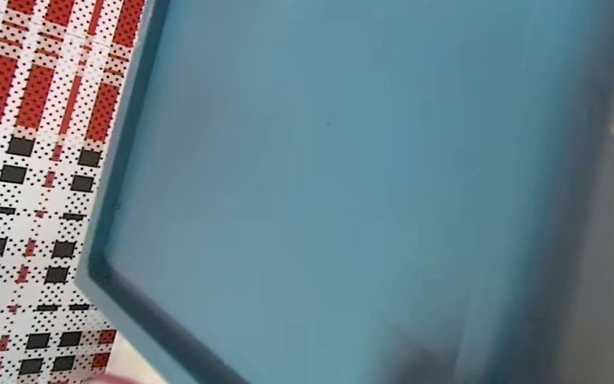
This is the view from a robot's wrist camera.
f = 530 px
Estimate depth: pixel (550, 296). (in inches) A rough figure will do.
Pixel (550, 296) sits about 3 inches away.
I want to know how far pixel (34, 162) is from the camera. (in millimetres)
The camera is 751 millimetres from pixel (34, 162).
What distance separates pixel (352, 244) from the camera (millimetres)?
120 millimetres.
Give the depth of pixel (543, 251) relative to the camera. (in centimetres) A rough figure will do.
It's roughly 7 centimetres from the lens.
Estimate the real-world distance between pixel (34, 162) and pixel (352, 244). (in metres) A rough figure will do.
About 0.71 metres.
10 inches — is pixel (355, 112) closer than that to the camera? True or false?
true
